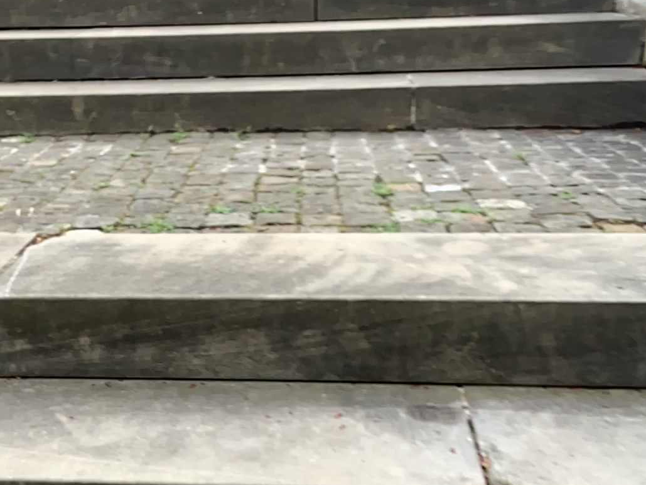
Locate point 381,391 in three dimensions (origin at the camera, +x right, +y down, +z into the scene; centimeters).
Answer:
(9, 23, 161)

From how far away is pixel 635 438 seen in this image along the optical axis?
58.4 inches

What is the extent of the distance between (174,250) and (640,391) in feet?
2.70

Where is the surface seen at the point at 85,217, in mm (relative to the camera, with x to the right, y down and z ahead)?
(-508, -53, 2129)

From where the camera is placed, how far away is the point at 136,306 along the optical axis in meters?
1.61

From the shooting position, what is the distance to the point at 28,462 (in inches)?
54.3

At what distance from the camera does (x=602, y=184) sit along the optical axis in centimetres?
231

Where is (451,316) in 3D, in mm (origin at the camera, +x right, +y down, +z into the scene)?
(197, 113, 1597)

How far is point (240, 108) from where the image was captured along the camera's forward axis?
3120 millimetres

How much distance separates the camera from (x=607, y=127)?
304cm

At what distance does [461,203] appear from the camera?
218cm

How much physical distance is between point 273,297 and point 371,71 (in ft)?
5.67

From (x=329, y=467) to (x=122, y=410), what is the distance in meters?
0.36

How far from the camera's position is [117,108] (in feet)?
10.3

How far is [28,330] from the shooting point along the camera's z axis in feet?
5.30
